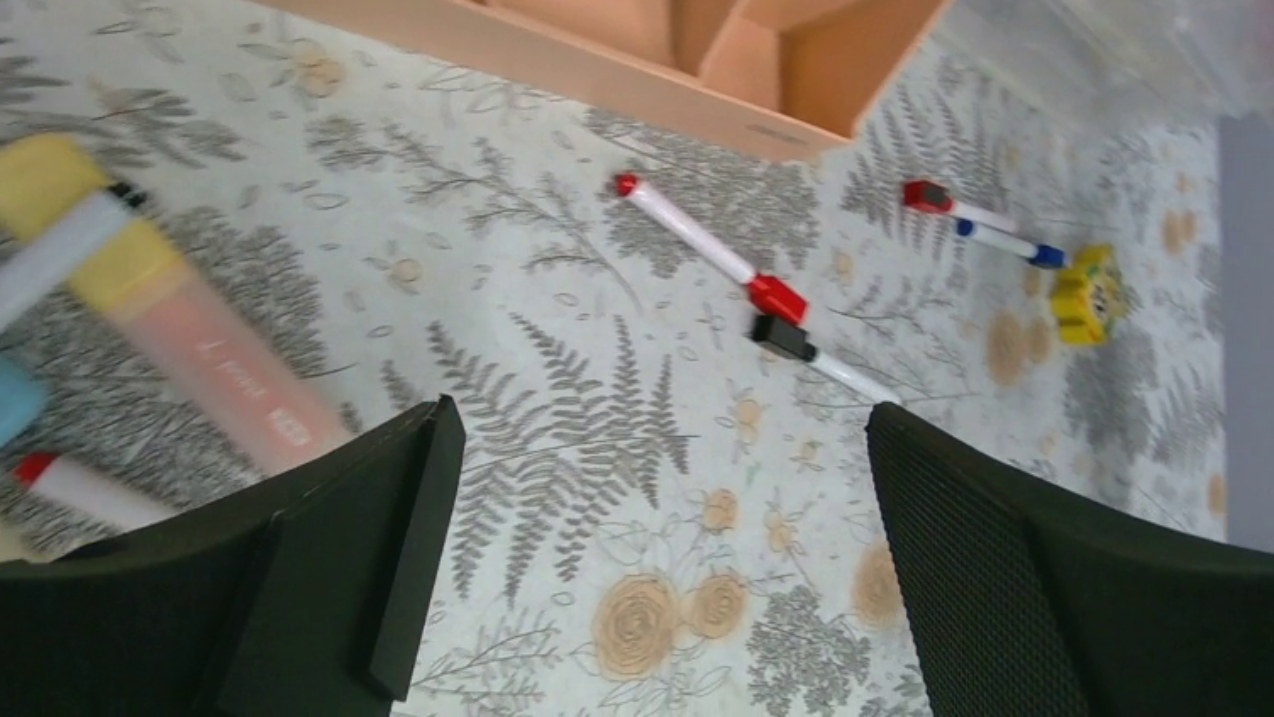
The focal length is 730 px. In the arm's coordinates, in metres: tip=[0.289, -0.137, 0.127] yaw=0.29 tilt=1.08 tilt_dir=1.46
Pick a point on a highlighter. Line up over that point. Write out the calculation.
Highlighter: at (31, 182)
Where the gripper would land: (456, 395)
Error right in the picture ≈ -0.110 m
Error up in the picture ≈ 0.051 m
Picture right, in the arm's axes = (cos(yaw), sin(yaw)) = (cos(0.29), sin(0.29)) = (0.958, 0.286)
Picture up, in the arm's axes = (-sin(yaw), cos(yaw)) = (-0.286, 0.958)
Move = error right × picture right + error up × picture up = -0.110 × (0.958, 0.286) + 0.051 × (-0.286, 0.958) = (-0.120, 0.017) m
Target = tip + move = (0.289, -0.137) + (-0.120, 0.017) = (0.169, -0.120) m
Length of the move = √((-0.120)² + 0.017²) = 0.121 m
Lined up before moving (within 0.02 m)? 0.121 ≥ 0.02, so no
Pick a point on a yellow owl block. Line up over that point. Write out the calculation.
Yellow owl block: at (1088, 294)
Where the gripper would land: (456, 395)
Error right in the picture ≈ 0.414 m
Error up in the picture ≈ 0.060 m
Picture right, in the arm's axes = (cos(yaw), sin(yaw)) = (cos(0.29), sin(0.29)) = (0.958, 0.286)
Picture up, in the arm's axes = (-sin(yaw), cos(yaw)) = (-0.286, 0.958)
Move = error right × picture right + error up × picture up = 0.414 × (0.958, 0.286) + 0.060 × (-0.286, 0.958) = (0.379, 0.176) m
Target = tip + move = (0.289, -0.137) + (0.379, 0.176) = (0.668, 0.039) m
Length of the move = √(0.379² + 0.176²) = 0.418 m
Lined up before moving (within 0.02 m)? 0.418 ≥ 0.02, so no
